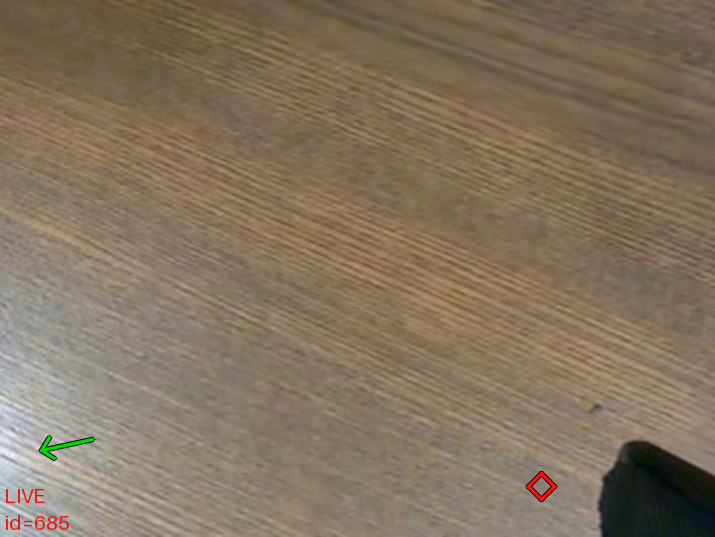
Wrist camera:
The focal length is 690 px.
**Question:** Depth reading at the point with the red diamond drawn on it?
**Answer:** That's 9.0in.

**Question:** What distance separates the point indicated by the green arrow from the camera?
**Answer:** Roughly 9.1in from the viewpoint.

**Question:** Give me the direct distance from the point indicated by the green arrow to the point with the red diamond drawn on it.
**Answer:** The distance is about 6.6in.

